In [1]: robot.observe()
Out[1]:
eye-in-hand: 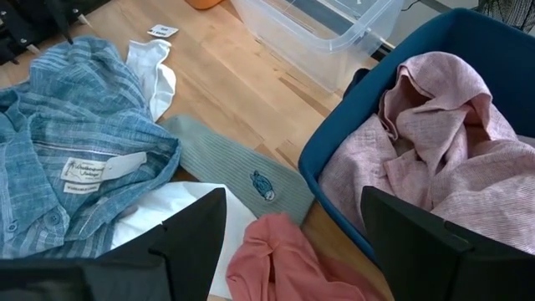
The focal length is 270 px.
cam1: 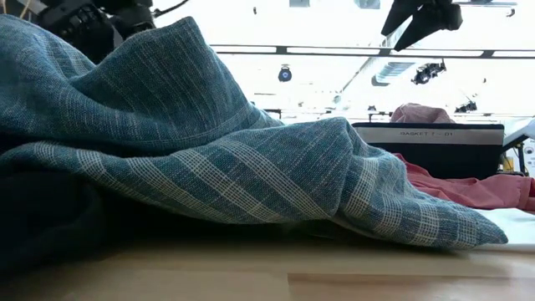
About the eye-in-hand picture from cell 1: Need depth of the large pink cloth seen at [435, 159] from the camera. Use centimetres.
about 25.4 cm

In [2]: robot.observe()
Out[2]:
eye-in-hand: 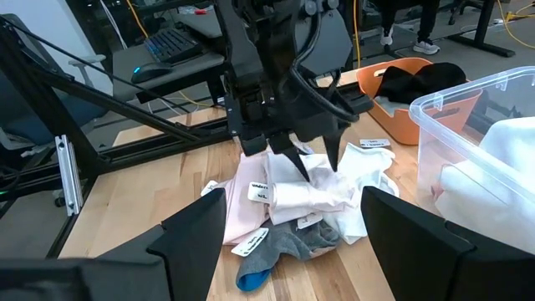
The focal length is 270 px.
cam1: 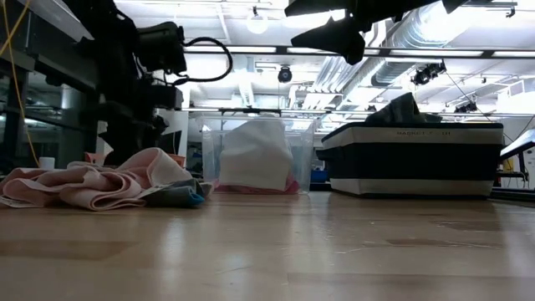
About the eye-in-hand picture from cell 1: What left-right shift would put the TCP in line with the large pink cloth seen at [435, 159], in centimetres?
right by 14.2 cm

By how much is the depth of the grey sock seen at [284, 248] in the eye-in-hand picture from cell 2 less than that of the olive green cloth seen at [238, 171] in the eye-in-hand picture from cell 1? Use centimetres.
5.3 cm

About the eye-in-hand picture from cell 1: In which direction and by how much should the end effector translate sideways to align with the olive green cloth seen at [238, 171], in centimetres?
left by 6.0 cm

